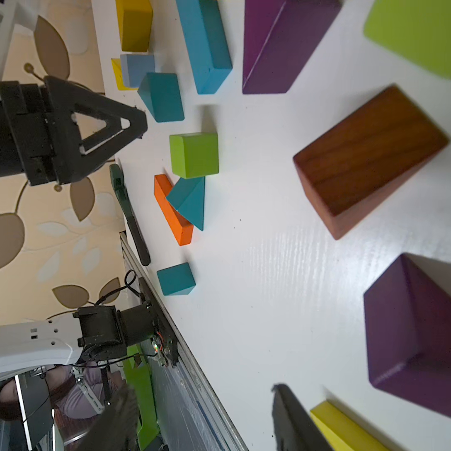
Operator: How far is the teal block @ <186, 195> from the end effector fingertips?
Robot: about 17.9 centimeters
